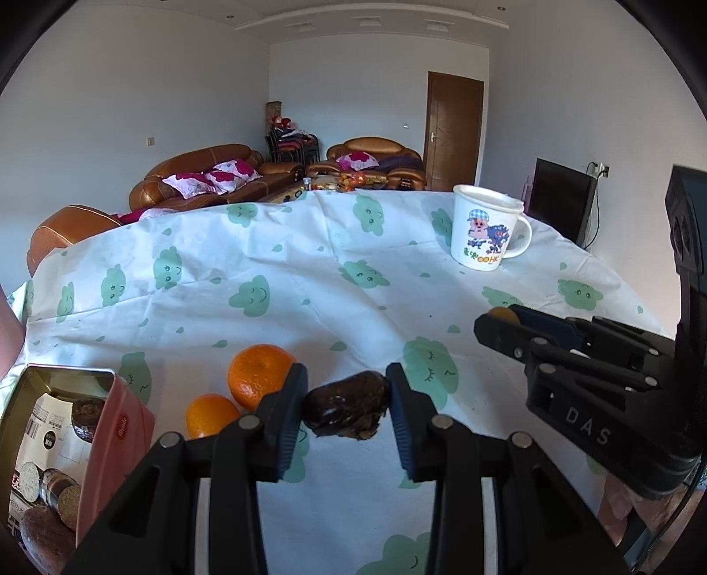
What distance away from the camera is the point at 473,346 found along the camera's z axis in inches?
8.36

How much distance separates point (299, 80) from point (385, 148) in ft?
6.43

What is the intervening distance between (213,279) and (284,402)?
0.26 meters

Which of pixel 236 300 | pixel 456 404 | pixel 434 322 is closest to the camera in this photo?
pixel 456 404

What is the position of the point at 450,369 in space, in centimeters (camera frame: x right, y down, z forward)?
(7.8, 5.0, 18.8)

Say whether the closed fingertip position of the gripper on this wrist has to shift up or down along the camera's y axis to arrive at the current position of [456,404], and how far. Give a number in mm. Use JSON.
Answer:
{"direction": "down", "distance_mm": 34}

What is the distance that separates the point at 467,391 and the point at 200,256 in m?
0.33

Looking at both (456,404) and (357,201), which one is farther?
(357,201)

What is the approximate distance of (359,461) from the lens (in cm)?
13.8

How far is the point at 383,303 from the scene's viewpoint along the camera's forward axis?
25.9cm

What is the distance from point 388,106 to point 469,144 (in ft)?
4.57

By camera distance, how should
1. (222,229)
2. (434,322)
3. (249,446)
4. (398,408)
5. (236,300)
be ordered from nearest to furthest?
(249,446), (398,408), (434,322), (236,300), (222,229)

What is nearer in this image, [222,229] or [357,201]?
[222,229]

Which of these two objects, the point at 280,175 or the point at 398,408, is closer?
the point at 398,408

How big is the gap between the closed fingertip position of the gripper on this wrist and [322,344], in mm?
88

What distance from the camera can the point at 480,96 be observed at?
2.87 meters

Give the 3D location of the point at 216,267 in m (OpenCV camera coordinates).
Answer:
(-0.162, -0.044, 0.310)

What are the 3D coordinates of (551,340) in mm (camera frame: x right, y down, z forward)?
(96, 18, 99)

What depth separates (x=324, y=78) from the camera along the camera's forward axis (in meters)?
3.20

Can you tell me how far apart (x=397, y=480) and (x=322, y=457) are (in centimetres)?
4.5

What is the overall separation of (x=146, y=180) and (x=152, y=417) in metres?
2.73

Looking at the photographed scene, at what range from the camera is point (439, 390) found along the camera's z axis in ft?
0.56

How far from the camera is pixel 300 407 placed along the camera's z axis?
9.6cm

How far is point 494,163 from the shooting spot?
3074mm

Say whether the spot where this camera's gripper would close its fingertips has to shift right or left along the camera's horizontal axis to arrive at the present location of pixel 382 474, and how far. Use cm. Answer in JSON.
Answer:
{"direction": "right", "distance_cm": 2.1}

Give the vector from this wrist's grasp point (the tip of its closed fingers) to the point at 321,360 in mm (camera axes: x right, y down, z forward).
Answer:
(-18, 9, 72)

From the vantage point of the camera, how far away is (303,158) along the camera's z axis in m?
3.55
